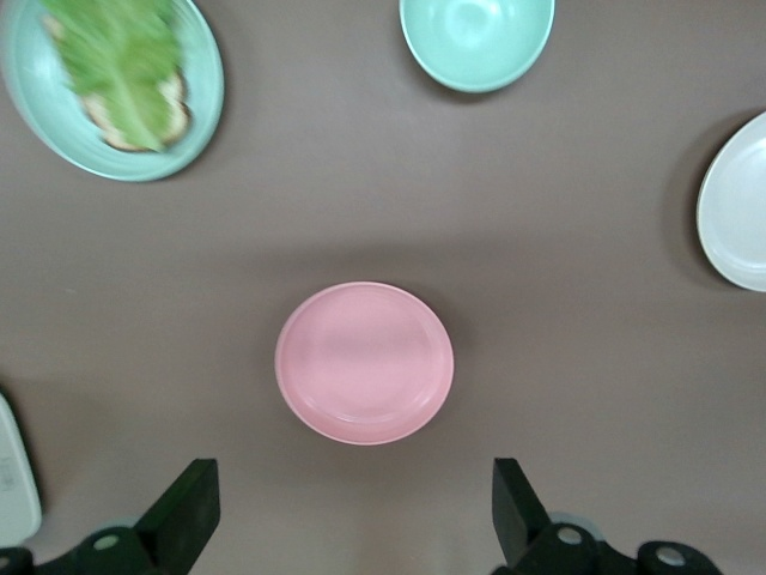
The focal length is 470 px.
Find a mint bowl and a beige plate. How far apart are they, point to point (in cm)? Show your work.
Mint bowl: pixel (476, 41), depth ≈ 44.6 cm
Beige plate: pixel (736, 203), depth ≈ 48.5 cm
Offset across the image ≈ 31.9 cm
Depth offset = 48.5 - 44.6 = 3.9 cm
Distance = √(offset across the image² + depth offset²) = √(31.9² + 3.9²) = 32.1 cm
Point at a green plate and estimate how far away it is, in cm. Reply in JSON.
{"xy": [205, 84], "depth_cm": 45.4}
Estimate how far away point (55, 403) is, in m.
0.552
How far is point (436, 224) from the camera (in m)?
0.499
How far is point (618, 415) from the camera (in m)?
0.560
